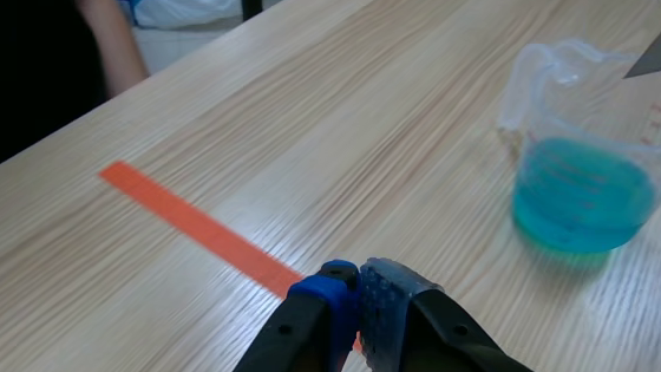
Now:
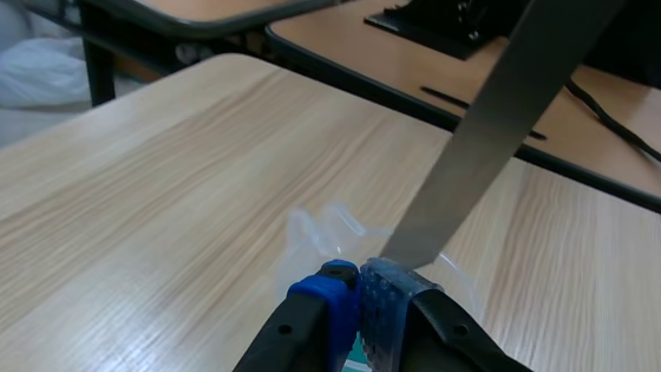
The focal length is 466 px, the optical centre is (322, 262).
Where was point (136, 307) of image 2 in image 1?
[369, 144]
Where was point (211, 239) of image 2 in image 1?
[422, 93]
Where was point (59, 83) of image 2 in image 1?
[208, 0]
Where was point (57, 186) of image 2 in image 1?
[285, 52]
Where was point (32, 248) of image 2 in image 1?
[278, 99]
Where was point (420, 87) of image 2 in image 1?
out of view
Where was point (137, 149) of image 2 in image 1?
[343, 21]
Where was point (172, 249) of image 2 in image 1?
[391, 101]
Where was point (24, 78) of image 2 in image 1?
out of view
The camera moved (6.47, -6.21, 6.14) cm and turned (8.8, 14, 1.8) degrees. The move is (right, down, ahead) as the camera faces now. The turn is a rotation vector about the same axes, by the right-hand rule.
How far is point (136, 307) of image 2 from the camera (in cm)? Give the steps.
In image 1: (369, 144)
Lens distortion: small
Without the rotation = (369, 144) rotated by (-8.8, -14, -1.8) degrees = (252, 218)
Disparity in x = 252 - 136 = 116 px
Pixels from centre = 252 - 322 = -70 px
Depth = (focal length * move right - pixels from centre * move ahead) / disparity = (466 * 6.47 - (-70) * 6.14) / 116 = (3015.02 - (-429.8)) / 116 = 3444.82 / 116 = 29.7 cm
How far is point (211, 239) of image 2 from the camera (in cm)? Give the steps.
In image 1: (422, 93)
Lens distortion: small
Without the rotation = (422, 93) rotated by (-8.8, -14, -1.8) degrees = (301, 172)
Disparity in x = 301 - 211 = 90 px
Pixels from centre = 301 - 322 = -21 px
Depth = (focal length * move right - pixels from centre * move ahead) / disparity = (466 * 6.47 - (-21) * 6.14) / 90 = (3015.02 - (-128.94)) / 90 = 3143.96 / 90 = 34.9 cm
